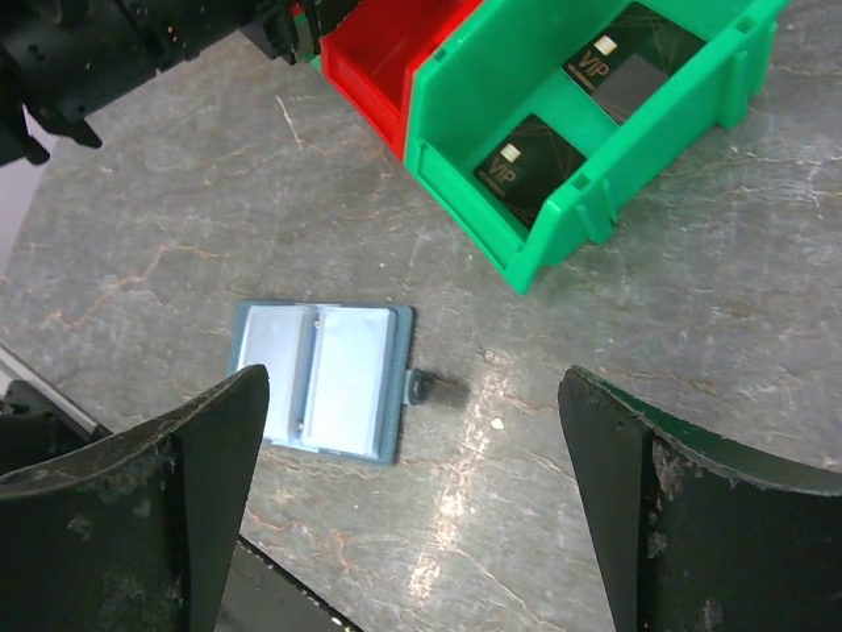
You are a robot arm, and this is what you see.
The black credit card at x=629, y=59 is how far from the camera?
About 29.9 cm from the camera.
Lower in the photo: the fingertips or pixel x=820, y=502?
Pixel x=820, y=502 is lower in the photo.
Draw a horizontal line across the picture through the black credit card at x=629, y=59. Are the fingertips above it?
No.
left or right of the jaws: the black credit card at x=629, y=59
Right, no doubt.
